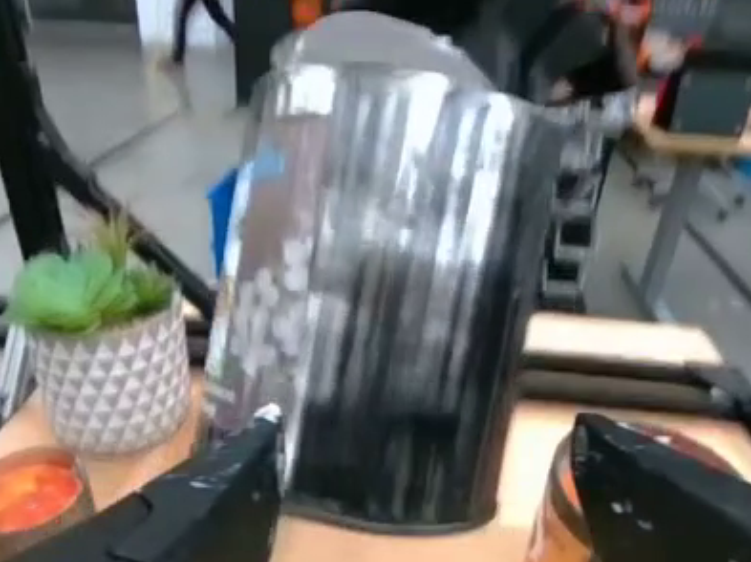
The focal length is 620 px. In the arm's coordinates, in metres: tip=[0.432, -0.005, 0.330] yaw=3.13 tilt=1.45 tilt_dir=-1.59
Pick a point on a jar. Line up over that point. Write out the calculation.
Jar: pixel (390, 272)
Where the gripper would land: (416, 504)
Error right in the image ~ -0.006 m
Error up in the image ~ 0.019 m
Image right, in the arm's axes = (cos(yaw), sin(yaw)) = (cos(3.13), sin(3.13)) = (-1.000, 0.012)
Image up, in the arm's axes = (-sin(yaw), cos(yaw)) = (-0.012, -1.000)
Move = error right * image right + error up * image up = -0.006 * (-1.000, 0.012) + 0.019 * (-0.012, -1.000) = (0.006, -0.019) m
Goal = tip + move = (0.432, -0.005) + (0.006, -0.019) = (0.438, -0.024) m
Length of the move = sqrt(0.006**2 + (-0.019)**2) = 0.01992 m
Lined up already (within 0.02 m)? 0.01992 < 0.02, so yes
